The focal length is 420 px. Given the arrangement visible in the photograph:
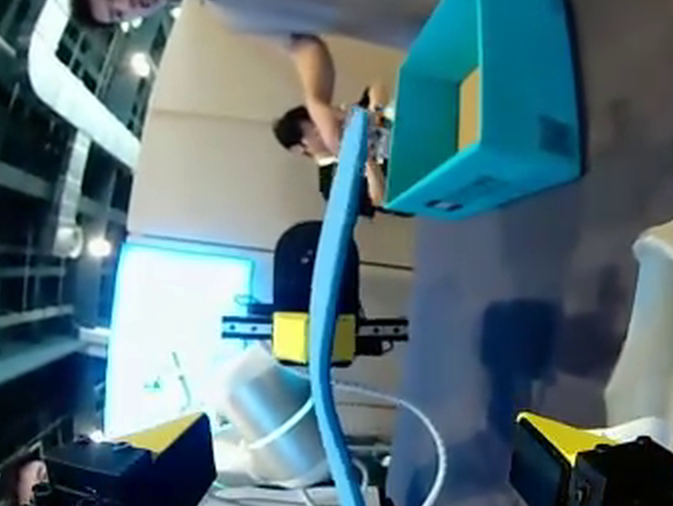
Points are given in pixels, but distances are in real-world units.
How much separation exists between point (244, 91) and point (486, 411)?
1.950m

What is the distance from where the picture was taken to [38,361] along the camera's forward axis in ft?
14.861

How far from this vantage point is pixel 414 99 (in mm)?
782

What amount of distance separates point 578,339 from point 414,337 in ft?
1.785

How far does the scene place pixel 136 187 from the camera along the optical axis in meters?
1.964

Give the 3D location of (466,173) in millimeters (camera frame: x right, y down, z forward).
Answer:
(157, -98, 489)

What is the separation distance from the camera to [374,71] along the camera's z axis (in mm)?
2124

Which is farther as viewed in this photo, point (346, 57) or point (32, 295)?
point (32, 295)

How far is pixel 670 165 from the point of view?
289 millimetres

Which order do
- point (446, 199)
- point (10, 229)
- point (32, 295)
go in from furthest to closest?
point (32, 295) > point (10, 229) > point (446, 199)

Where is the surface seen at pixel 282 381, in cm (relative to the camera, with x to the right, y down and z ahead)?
(-6.1, 14.2, 45.1)

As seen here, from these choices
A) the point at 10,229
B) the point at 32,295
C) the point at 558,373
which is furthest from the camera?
the point at 32,295

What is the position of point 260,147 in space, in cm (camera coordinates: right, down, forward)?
(-38.4, -53.1, 204.8)

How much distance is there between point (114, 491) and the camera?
60mm

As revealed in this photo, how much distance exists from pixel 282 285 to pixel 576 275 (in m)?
0.323

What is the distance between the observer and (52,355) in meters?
4.748

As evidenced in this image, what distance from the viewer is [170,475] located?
0.079 m

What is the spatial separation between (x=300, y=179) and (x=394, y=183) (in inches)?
53.69

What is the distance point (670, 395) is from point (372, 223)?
1.917m

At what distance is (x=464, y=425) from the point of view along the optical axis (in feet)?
2.048

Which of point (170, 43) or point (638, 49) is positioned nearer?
point (638, 49)

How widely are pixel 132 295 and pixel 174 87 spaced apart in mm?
1079

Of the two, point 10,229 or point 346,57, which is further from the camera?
point 10,229
